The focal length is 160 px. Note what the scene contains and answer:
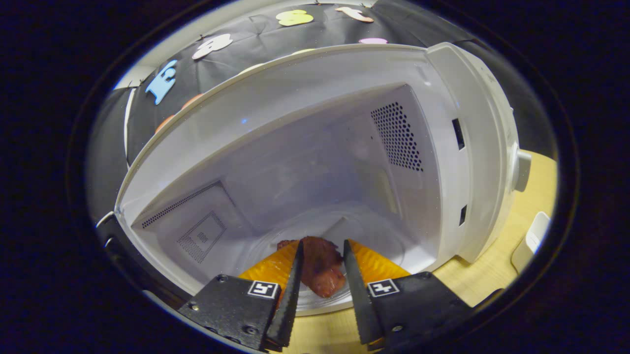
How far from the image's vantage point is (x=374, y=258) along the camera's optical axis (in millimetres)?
96

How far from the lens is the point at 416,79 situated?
0.203 ft

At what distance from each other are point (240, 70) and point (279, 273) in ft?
2.429

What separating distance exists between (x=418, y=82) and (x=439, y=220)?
124mm

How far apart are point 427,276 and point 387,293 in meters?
0.026

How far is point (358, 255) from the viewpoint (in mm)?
103

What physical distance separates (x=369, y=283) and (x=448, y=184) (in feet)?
0.314

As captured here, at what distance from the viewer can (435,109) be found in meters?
0.070

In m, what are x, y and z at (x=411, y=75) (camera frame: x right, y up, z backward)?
(0.055, 0.071, -0.060)

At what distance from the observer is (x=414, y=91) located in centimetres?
6.6

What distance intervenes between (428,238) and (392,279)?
10.4 cm

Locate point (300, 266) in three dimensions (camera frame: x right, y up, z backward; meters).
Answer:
(-0.013, -0.070, -0.098)

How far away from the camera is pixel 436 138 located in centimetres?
7.7

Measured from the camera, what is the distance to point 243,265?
197 millimetres

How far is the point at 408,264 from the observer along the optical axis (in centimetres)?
13.4

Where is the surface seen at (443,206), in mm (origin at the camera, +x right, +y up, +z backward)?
(101, -23, -96)

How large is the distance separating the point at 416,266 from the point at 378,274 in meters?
0.104

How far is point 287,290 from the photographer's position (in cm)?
6.2
